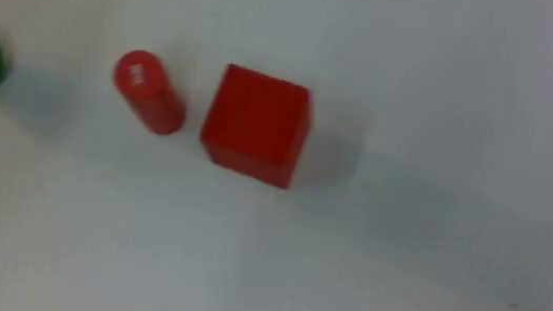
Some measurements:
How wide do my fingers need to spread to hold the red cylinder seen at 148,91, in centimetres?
2.6
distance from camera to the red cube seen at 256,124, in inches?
13.3
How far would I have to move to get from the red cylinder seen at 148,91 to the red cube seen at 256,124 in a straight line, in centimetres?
6.0
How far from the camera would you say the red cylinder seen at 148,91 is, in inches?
13.3
